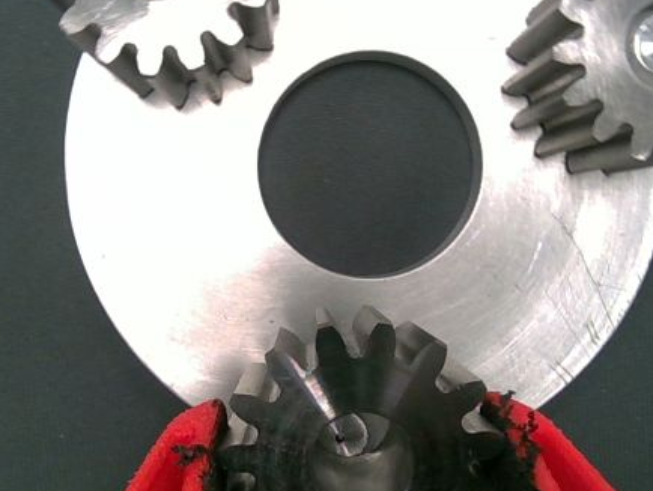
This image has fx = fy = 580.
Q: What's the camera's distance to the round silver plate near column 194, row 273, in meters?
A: 0.133 m.
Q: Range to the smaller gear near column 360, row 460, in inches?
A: 3.5 in.
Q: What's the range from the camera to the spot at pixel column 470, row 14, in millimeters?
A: 135 mm.
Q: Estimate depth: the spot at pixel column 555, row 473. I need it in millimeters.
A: 77 mm.
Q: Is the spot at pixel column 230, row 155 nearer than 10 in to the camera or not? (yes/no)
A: Yes.
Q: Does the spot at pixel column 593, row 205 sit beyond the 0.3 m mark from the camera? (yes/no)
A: No.
